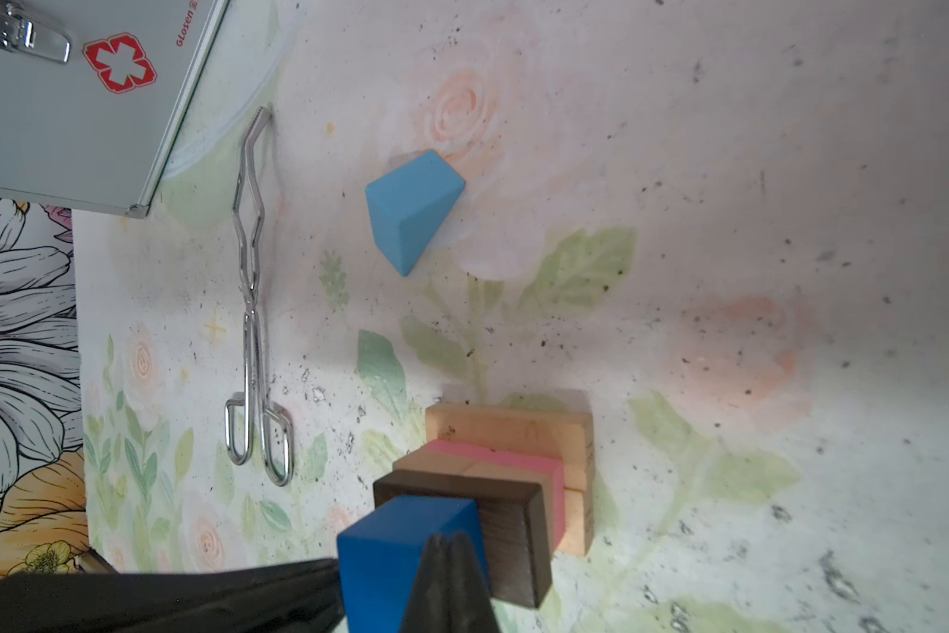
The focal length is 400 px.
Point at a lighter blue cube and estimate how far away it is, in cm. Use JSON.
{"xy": [412, 209], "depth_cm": 18.0}
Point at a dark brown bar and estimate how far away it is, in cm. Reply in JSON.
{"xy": [515, 530], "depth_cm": 11.5}
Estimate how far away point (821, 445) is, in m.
0.127
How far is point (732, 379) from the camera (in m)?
0.138
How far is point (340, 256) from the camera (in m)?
0.237
